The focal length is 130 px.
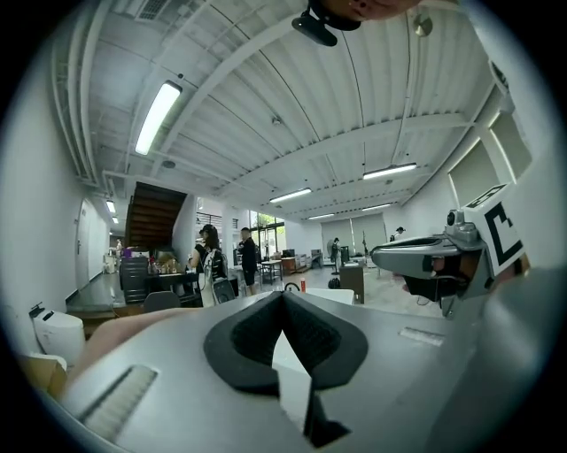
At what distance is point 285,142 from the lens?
74.90 inches

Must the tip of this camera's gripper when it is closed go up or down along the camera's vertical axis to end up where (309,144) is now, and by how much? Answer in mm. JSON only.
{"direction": "up", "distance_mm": 1403}

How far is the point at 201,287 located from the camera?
5.318 ft

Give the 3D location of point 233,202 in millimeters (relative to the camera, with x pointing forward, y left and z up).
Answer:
(3793, 1501, 716)

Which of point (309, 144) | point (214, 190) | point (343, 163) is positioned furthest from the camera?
point (214, 190)

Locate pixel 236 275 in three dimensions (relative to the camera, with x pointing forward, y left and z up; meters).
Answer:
(2.897, 1.110, -1.146)

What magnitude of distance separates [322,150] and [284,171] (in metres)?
1.053

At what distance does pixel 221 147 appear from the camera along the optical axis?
6.040 feet

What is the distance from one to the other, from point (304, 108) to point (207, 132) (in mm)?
1316

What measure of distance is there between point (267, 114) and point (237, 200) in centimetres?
287.9

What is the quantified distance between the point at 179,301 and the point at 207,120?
2.256 metres

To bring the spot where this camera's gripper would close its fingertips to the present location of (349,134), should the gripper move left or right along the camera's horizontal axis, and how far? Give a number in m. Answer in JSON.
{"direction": "right", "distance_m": 0.970}

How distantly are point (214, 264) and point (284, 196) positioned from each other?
230.0 cm

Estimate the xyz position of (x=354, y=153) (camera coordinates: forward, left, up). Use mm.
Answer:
(2202, -1349, 1395)

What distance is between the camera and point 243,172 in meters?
2.694

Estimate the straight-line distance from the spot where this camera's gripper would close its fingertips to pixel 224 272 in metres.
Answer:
2.060

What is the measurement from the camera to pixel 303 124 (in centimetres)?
156.2

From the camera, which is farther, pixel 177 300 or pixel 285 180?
pixel 285 180

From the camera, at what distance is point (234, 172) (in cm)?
262.9

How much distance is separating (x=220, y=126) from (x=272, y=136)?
752 mm

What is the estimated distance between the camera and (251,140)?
1.788 meters

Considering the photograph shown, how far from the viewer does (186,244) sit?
2.868m

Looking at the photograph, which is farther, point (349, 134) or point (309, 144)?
point (309, 144)

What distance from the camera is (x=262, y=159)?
231.6cm

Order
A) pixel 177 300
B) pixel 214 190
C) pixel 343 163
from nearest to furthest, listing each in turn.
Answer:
pixel 177 300 → pixel 343 163 → pixel 214 190

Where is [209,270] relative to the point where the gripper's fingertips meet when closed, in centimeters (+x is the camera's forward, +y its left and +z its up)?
(151.9, 101.6, -54.5)

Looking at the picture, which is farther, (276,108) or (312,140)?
(312,140)
